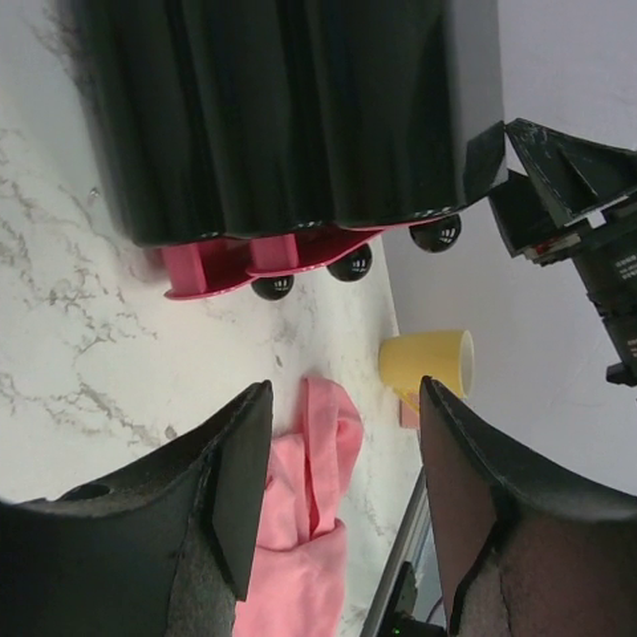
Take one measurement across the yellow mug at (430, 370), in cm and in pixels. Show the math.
Physical span ≈ 11.3 cm
Endpoints: (381, 375), (472, 367)
Span in pixels = √((472 − 381)² + (375 − 367)²) = 91 px
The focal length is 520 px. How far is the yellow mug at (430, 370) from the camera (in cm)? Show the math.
Distance = focal length × physical span ÷ span in pixels = 520 × 11.3 ÷ 91 = 64.6 cm
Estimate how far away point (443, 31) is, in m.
0.199
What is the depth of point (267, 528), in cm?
35.2
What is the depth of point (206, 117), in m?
0.231
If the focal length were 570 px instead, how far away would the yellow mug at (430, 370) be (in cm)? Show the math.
Distance = focal length × physical span ÷ span in pixels = 570 × 11.3 ÷ 91 = 70.8 cm
